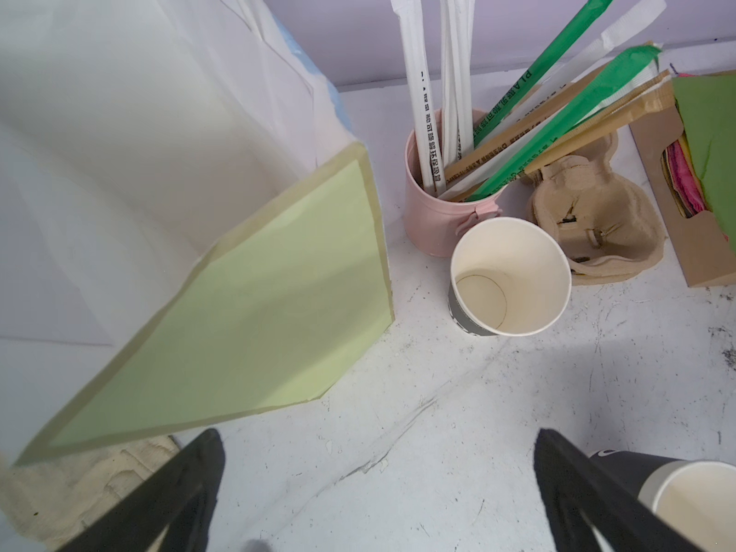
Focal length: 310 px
which nearer pixel column 326, row 365 vs pixel column 713, row 238: pixel column 326, row 365
pixel column 150, row 146 range from camera (cm): 25.4
viewer distance to pixel column 276, row 489 (cm): 30.7
depth reading for pixel column 647, row 359 (cm): 30.2
distance pixel column 276, row 489 to pixel column 713, row 238 (cm): 47.9
pixel column 708, row 126 distance from viewpoint (cm): 30.7
pixel column 326, row 261 range from camera (cm): 12.1
estimated 3D distance, pixel column 326, row 261 to pixel column 708, row 126 (cm): 44.1
